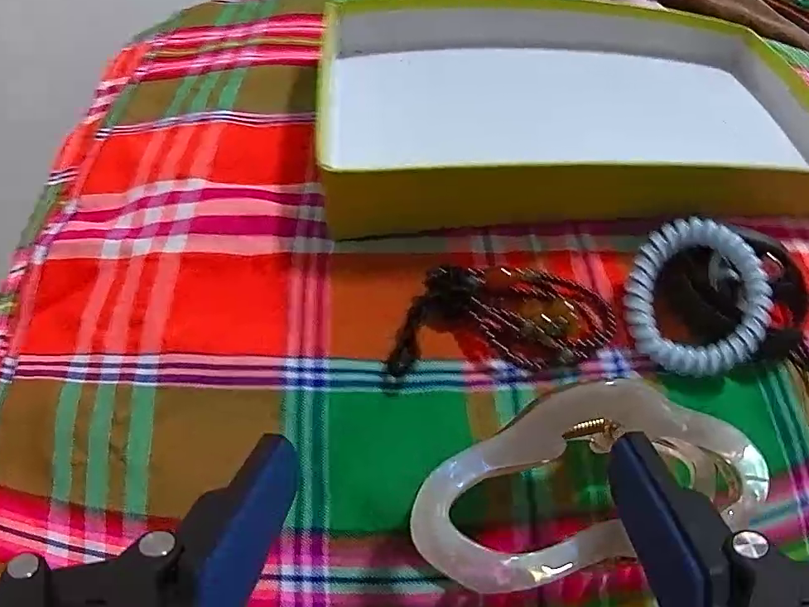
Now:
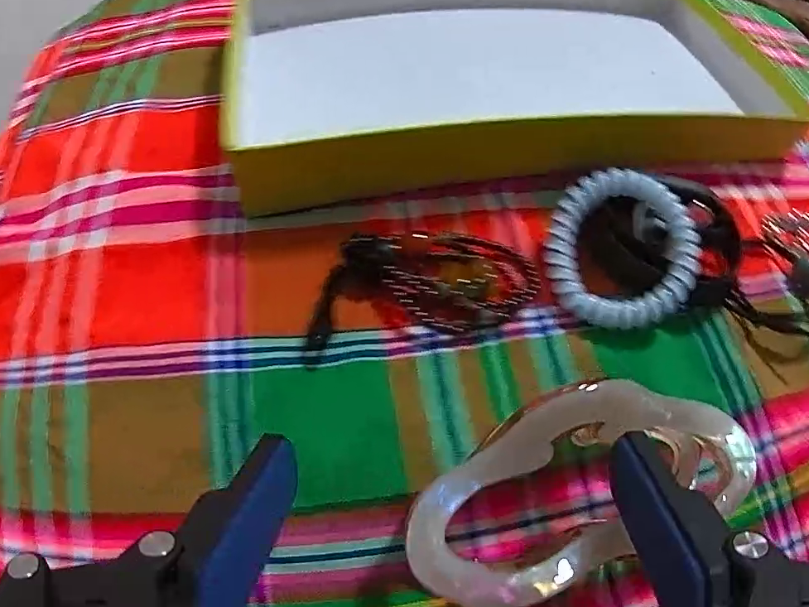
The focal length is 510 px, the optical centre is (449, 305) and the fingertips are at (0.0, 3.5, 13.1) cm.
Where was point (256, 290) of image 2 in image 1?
[338, 311]
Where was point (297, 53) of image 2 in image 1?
[383, 80]
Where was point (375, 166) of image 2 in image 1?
[460, 199]
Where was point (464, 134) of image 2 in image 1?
[547, 174]
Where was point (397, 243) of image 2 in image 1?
[482, 276]
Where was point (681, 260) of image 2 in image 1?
[755, 311]
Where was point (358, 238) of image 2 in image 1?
[445, 269]
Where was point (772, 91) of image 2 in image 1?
out of view
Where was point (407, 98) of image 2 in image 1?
[491, 133]
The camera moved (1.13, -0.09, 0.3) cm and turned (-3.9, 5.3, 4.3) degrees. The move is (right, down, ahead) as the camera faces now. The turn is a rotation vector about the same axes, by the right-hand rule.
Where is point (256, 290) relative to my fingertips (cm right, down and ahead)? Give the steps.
Same point in image 1: (338, 311)
Lens distortion: too large to triangulate
Estimated depth ≈ 15.9 cm
Right of the camera ≈ -6.4 cm
Down from the camera ≈ -0.5 cm
Offset = (right, down, depth) - fingertips = (-6.4, -0.5, 15.9) - (0.0, 3.5, 13.1) = (-6.4, -4.0, 2.8) cm
Is that point where the fingertips would close? no
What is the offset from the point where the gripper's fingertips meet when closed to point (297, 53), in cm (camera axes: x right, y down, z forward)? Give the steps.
Same point in image 1: (383, 80)
Lens distortion: too large to triangulate
Estimated depth ≈ 22.7 cm
Right of the camera ≈ -7.7 cm
Down from the camera ≈ -12.7 cm
Offset = (right, down, depth) - fingertips = (-7.7, -12.7, 22.7) - (0.0, 3.5, 13.1) = (-7.7, -16.2, 9.6) cm
Is that point where the fingertips would close? no
